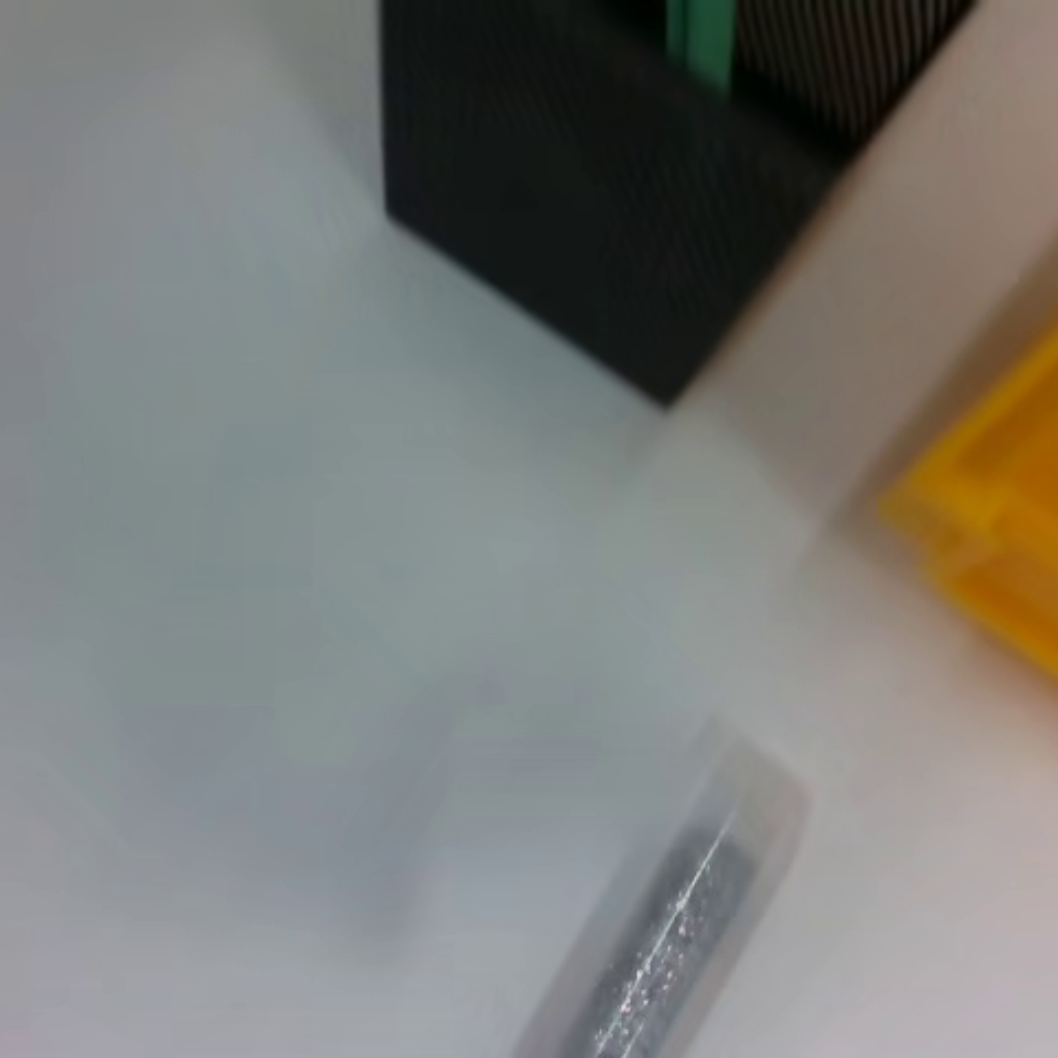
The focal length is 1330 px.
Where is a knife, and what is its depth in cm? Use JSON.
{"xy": [666, 957], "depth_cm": 24.3}
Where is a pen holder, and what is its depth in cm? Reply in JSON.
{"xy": [609, 179], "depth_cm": 19.7}
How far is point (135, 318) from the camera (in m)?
0.265
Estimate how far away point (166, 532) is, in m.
0.256
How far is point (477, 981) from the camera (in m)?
0.242
